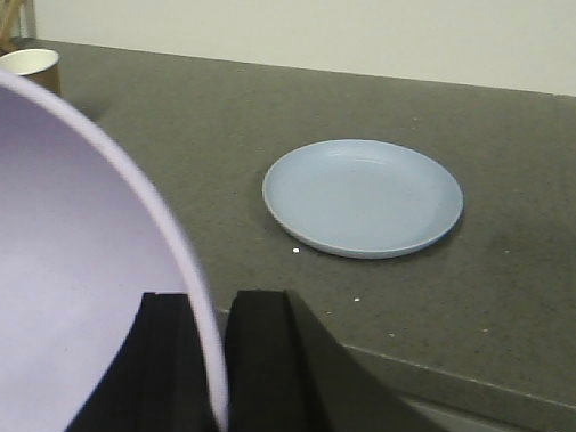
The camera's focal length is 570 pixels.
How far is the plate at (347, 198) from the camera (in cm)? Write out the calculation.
Actual size ≈ 22.2 cm
Endpoints: (264, 198), (462, 198)
Size in the image = 462 - 264 = 198 px
Distance = focal length · actual size / size in the image = 570 · 22.2 / 198 = 63.9 cm
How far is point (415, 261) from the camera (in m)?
0.59
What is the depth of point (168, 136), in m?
0.85
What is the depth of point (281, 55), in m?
1.06
